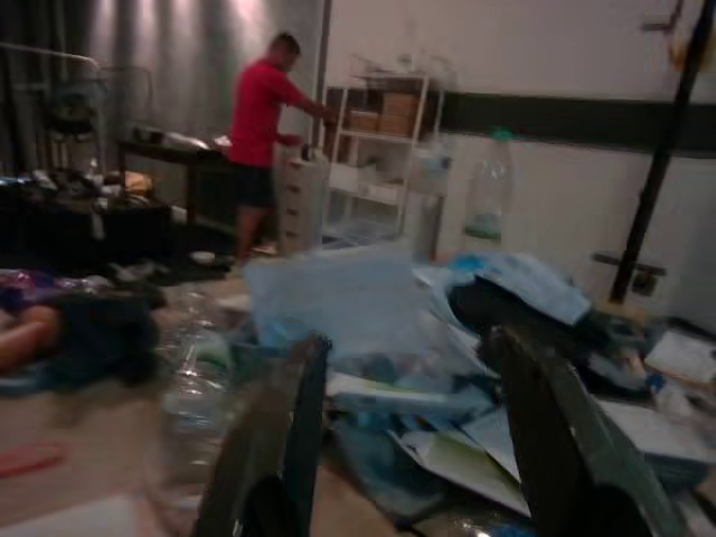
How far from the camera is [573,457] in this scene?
0.227ft

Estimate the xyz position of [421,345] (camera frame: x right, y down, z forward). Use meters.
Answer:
(0.053, 0.074, 0.424)

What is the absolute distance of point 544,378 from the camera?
8.3cm

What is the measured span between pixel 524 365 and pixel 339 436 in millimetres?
309

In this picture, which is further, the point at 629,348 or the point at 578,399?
the point at 629,348

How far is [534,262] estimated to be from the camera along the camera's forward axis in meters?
0.626

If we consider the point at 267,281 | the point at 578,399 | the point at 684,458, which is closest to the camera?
the point at 578,399

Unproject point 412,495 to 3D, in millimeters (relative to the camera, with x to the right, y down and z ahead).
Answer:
(35, 167, 330)

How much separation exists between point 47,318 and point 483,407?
0.389 meters

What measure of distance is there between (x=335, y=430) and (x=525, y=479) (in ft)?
1.019

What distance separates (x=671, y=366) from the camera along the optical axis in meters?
0.570

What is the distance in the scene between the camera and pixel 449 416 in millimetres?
372

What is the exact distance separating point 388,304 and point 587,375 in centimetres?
22.8

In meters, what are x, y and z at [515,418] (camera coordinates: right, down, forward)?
(0.031, 0.032, 0.093)

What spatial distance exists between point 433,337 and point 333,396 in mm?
107

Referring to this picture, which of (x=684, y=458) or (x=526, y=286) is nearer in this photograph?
(x=684, y=458)

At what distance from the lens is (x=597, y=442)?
2.71 inches

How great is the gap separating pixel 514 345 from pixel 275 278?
0.385 meters

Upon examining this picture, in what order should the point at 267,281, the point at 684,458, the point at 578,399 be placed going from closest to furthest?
the point at 578,399
the point at 684,458
the point at 267,281

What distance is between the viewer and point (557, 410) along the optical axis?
76 mm

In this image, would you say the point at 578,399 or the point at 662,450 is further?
the point at 662,450

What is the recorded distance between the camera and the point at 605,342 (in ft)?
1.774

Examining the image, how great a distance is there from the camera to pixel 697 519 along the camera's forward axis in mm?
319
